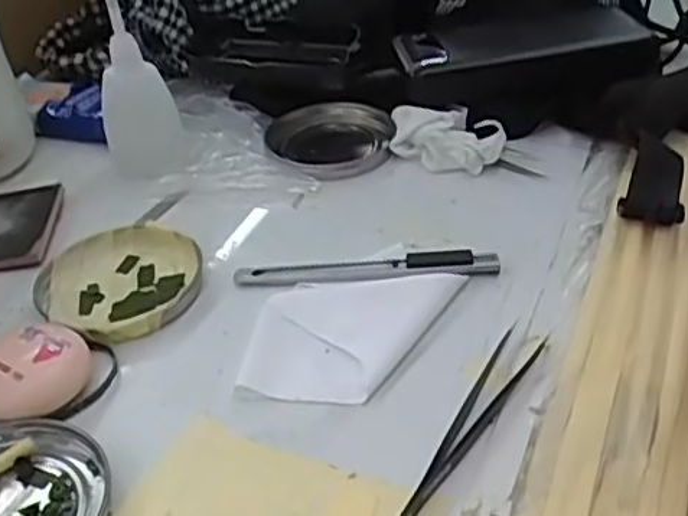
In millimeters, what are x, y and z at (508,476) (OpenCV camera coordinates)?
(60, 80, 296)

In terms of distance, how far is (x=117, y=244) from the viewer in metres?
0.422

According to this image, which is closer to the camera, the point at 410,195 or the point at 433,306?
the point at 433,306

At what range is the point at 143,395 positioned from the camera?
0.348m

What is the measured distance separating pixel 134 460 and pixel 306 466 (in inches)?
2.63

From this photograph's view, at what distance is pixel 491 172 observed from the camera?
455mm

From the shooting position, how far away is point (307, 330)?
14.29 inches

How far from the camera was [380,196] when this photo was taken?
44.8 cm

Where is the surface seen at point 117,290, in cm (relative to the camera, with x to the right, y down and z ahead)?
(-11.1, 1.6, 40.0)

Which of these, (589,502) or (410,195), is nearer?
(589,502)

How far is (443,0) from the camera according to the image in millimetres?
673

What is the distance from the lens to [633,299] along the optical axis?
1.163 ft

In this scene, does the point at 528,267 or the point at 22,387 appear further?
the point at 528,267

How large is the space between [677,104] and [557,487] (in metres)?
0.276

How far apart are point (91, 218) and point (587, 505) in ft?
1.143

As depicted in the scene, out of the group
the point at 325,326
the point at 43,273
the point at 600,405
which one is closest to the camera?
the point at 600,405

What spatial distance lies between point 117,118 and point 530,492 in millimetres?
315

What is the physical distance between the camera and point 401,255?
1.288 ft

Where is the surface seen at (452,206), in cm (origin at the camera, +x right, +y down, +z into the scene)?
(5.8, -2.8, 43.7)

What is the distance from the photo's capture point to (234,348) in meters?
0.357

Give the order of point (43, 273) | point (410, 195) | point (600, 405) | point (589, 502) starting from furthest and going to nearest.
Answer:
point (410, 195)
point (43, 273)
point (600, 405)
point (589, 502)

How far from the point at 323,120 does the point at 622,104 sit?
0.182m

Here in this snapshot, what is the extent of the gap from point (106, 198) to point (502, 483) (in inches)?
12.43
